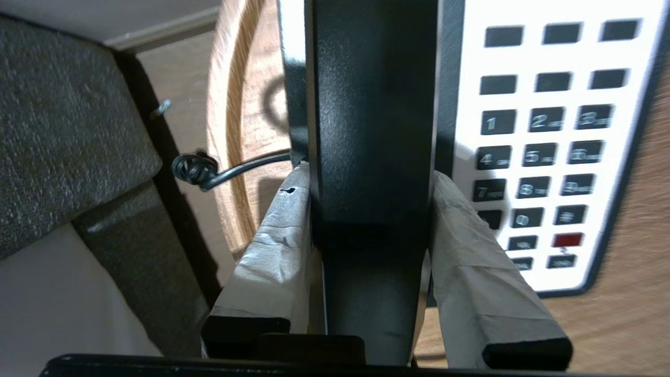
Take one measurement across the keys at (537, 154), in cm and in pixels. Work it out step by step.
Actual size ≈ 1.4 cm
Edges: (524, 155), (555, 154)
Apparent size = √((555 - 524)² + (155 - 154)²) = 31 px
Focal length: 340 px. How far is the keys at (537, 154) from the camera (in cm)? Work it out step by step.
Depth = focal length × actual size / apparent size = 340 × 1.4 / 31 = 15.4 cm
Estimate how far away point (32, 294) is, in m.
0.376
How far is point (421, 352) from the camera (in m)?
0.236
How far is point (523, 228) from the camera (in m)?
0.163
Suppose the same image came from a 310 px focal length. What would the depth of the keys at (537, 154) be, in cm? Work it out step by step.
Depth = focal length × actual size / apparent size = 310 × 1.4 / 31 = 14.0 cm
